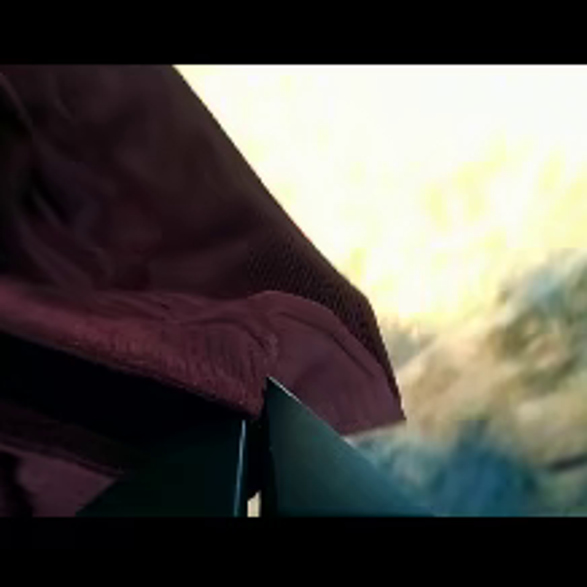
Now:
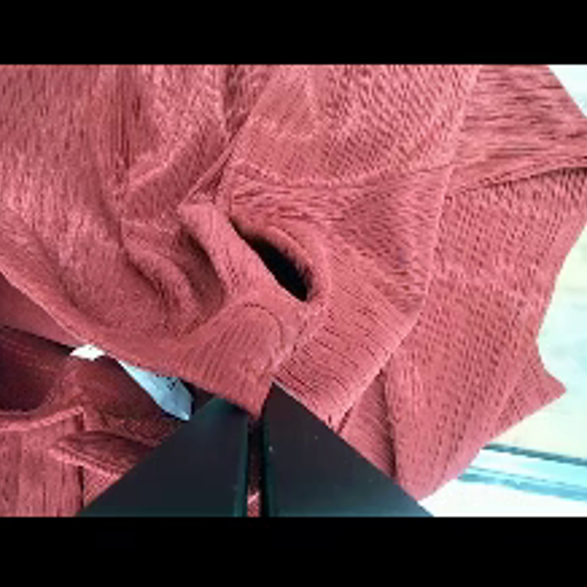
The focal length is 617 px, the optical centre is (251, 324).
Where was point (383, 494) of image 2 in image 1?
on the gripper
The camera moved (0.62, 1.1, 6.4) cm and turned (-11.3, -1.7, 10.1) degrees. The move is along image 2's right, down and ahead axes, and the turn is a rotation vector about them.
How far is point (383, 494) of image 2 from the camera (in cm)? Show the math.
Same point in image 1: it moves with the camera, so can't triangulate
Depth by eye ≈ 14.7 cm
